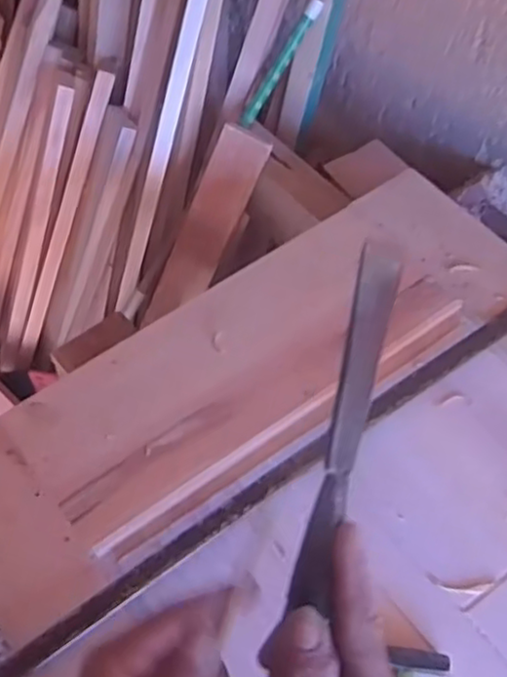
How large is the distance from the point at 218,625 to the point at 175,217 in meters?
0.968

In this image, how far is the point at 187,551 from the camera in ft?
2.276

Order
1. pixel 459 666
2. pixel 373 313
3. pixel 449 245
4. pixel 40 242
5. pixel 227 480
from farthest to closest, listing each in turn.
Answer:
pixel 40 242 > pixel 449 245 > pixel 227 480 > pixel 459 666 > pixel 373 313

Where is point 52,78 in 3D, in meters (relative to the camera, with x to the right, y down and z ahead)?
(-0.357, -0.450, 1.248)

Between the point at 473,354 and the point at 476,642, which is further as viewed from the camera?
the point at 473,354

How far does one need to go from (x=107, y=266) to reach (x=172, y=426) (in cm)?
58.3

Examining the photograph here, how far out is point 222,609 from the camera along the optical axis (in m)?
0.344

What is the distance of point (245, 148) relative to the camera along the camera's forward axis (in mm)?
1088

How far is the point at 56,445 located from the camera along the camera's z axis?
0.759m

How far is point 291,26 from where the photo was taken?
3.426ft

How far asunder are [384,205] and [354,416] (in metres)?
0.693

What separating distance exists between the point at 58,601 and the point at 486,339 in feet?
1.905

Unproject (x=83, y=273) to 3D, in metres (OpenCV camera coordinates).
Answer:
(-0.325, -0.120, 1.311)

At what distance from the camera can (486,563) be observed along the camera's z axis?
2.394ft

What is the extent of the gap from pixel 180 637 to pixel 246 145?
0.869 metres

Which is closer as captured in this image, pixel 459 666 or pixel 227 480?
pixel 459 666

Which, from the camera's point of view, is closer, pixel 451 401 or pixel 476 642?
pixel 476 642

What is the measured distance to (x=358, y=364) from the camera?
1.145 ft

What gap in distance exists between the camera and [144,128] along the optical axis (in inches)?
45.79

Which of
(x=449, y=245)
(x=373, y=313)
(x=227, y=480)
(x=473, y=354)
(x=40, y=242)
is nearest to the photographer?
(x=373, y=313)

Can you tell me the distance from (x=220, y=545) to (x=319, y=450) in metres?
0.158

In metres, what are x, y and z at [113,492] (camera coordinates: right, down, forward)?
(-0.156, 0.171, 0.742)

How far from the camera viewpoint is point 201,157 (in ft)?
4.019
